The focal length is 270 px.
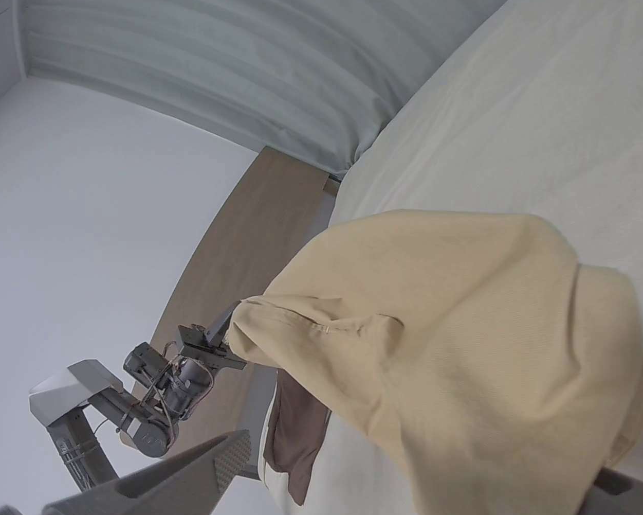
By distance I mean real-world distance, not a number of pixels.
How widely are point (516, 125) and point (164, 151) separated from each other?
1.553 m

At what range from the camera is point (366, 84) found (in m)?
1.054

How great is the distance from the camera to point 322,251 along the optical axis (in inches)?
11.52

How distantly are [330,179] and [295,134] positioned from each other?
313 millimetres

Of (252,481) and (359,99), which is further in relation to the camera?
(359,99)

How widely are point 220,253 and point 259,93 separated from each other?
79.4cm

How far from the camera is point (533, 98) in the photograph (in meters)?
0.288

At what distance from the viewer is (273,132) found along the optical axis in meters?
1.402

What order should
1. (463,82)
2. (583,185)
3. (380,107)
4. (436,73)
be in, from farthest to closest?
(380,107) > (436,73) > (463,82) > (583,185)

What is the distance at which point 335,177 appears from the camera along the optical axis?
1508 millimetres

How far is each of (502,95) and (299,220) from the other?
1.033 meters

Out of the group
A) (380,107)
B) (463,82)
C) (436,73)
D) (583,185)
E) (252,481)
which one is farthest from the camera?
(380,107)

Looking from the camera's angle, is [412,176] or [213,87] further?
[213,87]

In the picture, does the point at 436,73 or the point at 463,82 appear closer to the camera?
the point at 463,82

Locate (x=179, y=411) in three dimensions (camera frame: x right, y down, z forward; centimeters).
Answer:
(-23.4, 23.0, 36.1)

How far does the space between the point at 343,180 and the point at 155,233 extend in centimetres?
95.8

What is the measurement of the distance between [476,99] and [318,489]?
80.7 cm

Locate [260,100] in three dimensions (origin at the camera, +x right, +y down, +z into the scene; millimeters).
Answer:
(-319, -777, 1262)

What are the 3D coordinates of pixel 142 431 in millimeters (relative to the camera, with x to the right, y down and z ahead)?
(-296, 254, 332)

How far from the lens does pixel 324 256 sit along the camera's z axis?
0.957 ft

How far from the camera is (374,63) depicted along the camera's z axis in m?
0.996

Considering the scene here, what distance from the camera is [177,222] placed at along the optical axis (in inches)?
46.72

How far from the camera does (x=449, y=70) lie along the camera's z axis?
2.398ft
